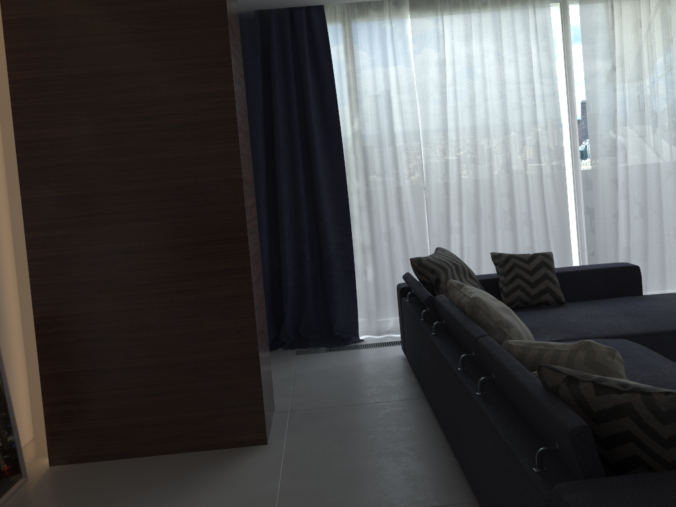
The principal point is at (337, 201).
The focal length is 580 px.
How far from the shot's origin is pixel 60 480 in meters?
2.63

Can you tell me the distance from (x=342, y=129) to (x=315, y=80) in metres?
0.43

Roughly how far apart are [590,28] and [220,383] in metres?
3.71

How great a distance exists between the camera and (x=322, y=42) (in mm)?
4386

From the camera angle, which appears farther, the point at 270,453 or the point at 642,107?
the point at 642,107

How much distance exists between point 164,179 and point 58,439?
4.41ft

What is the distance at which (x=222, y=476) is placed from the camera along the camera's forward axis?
2.54 m

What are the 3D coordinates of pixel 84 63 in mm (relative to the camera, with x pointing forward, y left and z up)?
(2729, 1188, 645)

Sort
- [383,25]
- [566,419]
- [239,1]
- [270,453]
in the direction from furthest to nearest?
[383,25] > [239,1] > [270,453] > [566,419]

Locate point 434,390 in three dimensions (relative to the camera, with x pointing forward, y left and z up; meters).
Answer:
(2.85, -0.47, -0.92)

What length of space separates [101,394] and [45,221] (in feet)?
2.83

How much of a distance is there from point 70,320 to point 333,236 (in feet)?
6.87

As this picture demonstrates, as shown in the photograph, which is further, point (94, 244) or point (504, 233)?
point (504, 233)

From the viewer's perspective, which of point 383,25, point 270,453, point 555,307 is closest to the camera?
point 270,453

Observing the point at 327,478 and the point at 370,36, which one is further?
the point at 370,36

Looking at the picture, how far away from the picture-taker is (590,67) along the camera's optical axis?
4.46m

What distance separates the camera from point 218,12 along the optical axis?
2.74 meters

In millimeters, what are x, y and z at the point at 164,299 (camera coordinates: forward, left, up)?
(2775, 825, -466)

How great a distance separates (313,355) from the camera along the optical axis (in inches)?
166

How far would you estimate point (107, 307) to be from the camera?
9.08 ft

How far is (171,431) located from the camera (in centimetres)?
279

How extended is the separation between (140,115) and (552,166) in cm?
314

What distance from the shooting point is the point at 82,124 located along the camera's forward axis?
8.98ft
